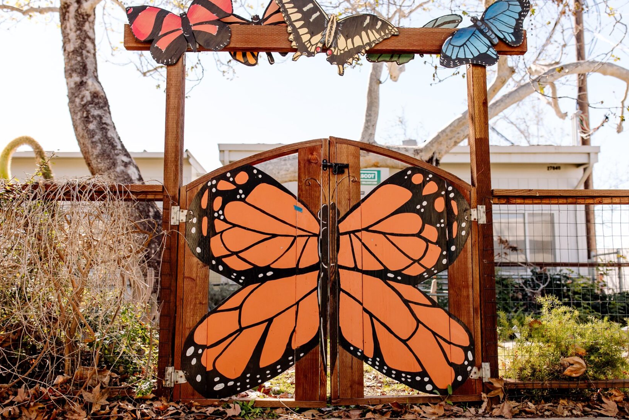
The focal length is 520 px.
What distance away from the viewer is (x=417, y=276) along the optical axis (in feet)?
12.3

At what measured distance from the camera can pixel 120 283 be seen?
3.65m

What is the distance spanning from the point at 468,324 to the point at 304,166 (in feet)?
5.32

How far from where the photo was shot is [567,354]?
12.3 feet

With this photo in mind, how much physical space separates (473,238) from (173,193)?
2.19 m

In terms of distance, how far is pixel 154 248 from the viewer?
18.5 ft

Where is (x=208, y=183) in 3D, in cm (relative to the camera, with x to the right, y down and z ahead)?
(-76, -19, 377)

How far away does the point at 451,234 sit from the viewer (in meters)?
3.79

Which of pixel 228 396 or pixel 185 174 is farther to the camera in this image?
pixel 185 174

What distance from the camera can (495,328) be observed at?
12.1 feet

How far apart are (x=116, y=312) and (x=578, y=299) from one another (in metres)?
6.57

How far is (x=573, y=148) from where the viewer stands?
10730 millimetres

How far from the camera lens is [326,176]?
148 inches

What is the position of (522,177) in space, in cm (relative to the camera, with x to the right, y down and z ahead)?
(448, -70, 1110)

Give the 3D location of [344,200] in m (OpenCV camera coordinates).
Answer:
(0.21, -0.07, 3.75)

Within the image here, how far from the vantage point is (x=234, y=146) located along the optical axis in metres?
10.4

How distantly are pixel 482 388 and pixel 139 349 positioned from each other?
2.65 meters

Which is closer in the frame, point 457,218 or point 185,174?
point 457,218

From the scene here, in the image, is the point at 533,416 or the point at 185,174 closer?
the point at 533,416

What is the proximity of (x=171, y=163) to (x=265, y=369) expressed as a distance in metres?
1.59

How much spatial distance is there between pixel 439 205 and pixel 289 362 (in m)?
1.55
